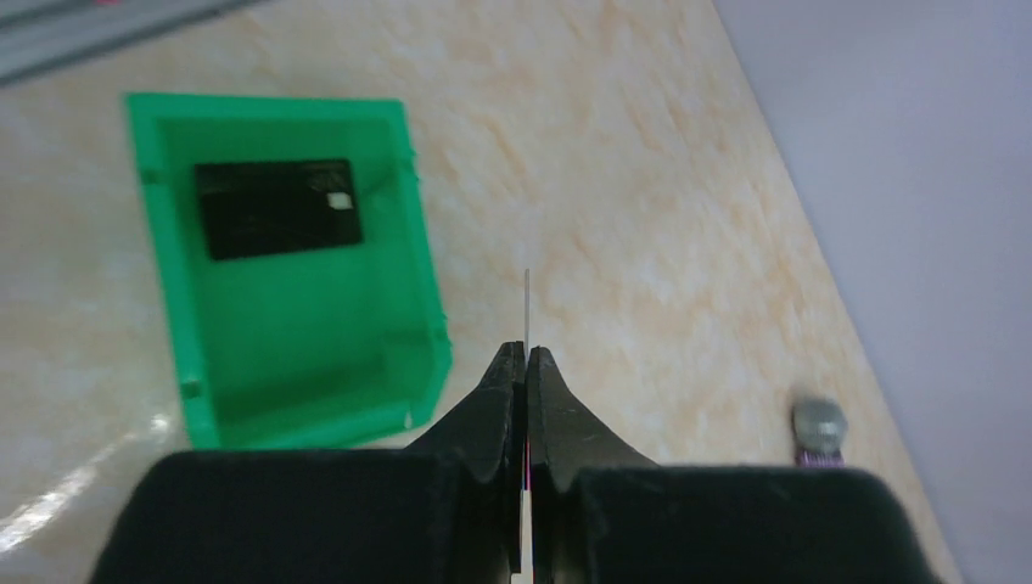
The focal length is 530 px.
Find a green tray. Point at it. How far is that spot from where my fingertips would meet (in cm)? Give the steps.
Where the fingertips would meet: at (524, 360), depth ≈ 14.9 cm
Green tray: at (313, 347), depth ≈ 31.2 cm
Ahead = object depth - fingertip depth = 31.2 - 14.9 = 16.3 cm
Right of the fingertips ≈ -12.6 cm
Down from the fingertips ≈ 1.4 cm
Total distance = sqrt(ahead^2 + right^2 + down^2) = sqrt(16.3^2 + (-12.6)^2 + 1.4^2) = 20.6 cm
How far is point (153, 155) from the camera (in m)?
0.213
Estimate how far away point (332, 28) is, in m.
0.333
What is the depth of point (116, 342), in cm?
26.3
